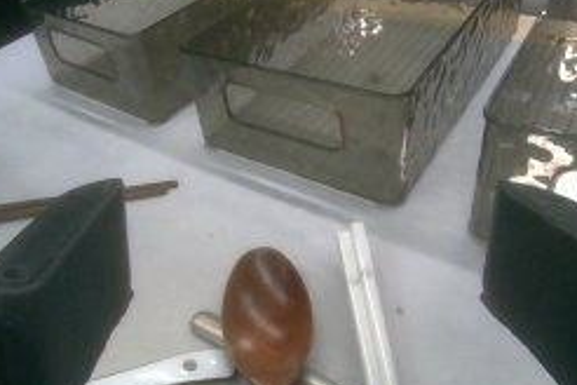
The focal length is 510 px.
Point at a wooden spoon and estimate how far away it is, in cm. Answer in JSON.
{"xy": [268, 315], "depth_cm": 22.5}
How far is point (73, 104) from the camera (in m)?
0.441
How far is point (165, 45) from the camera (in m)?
0.373
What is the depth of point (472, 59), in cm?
33.5
